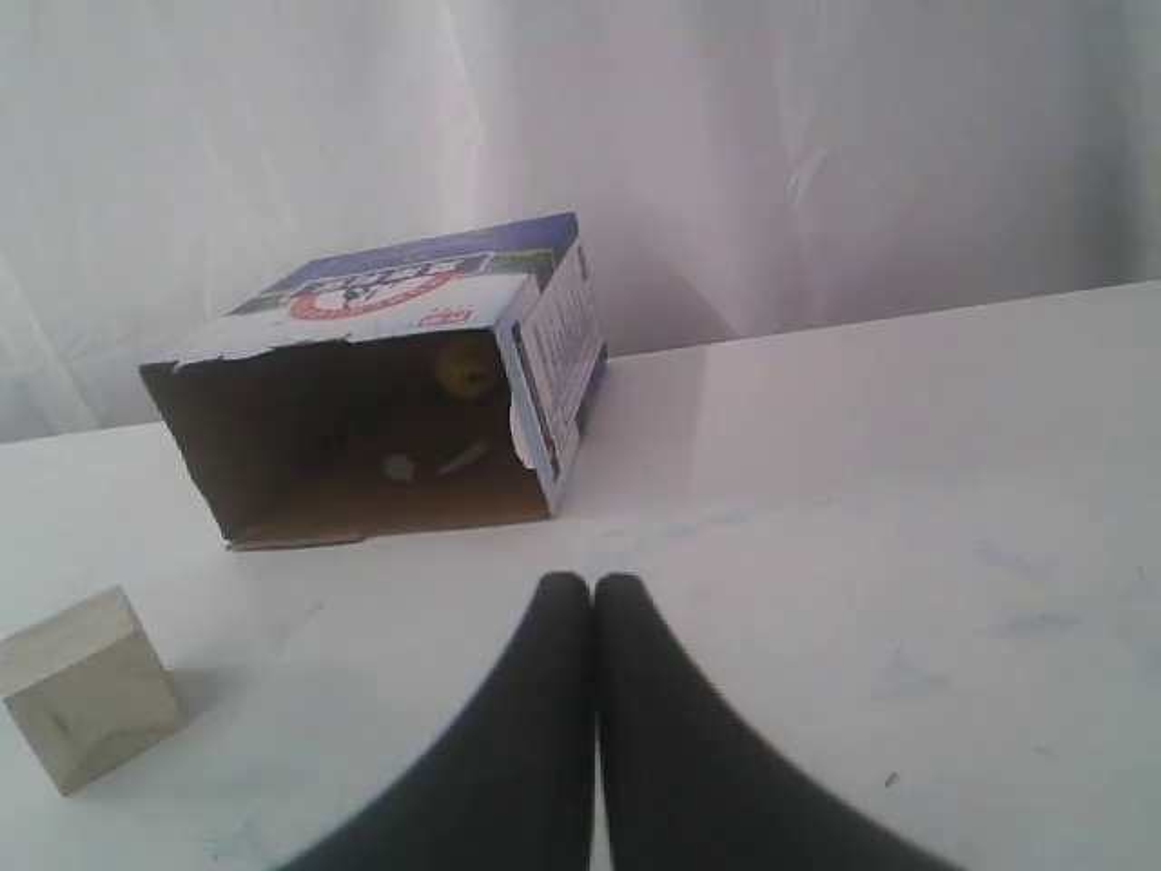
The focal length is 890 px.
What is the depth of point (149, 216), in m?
0.81
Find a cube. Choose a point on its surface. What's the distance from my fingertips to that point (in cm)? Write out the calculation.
Where the fingertips would meet: at (589, 650), depth ≈ 12.0 cm
Cube: at (91, 699), depth ≈ 43.9 cm
Forward = object depth − fingertip depth = 43.9 − 12.0 = 31.9 cm
Right of the fingertips ≈ -23.8 cm
Down from the fingertips ≈ 11.2 cm
Straight-line distance = √(forward² + right² + down²) = √(31.9² + (-23.8)² + 11.2²) = 41.3 cm
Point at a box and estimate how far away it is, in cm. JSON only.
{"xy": [401, 389], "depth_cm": 78.6}
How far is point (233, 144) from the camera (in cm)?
76.1
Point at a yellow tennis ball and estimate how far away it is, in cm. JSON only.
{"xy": [468, 372], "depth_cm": 70.8}
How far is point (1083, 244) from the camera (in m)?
0.70
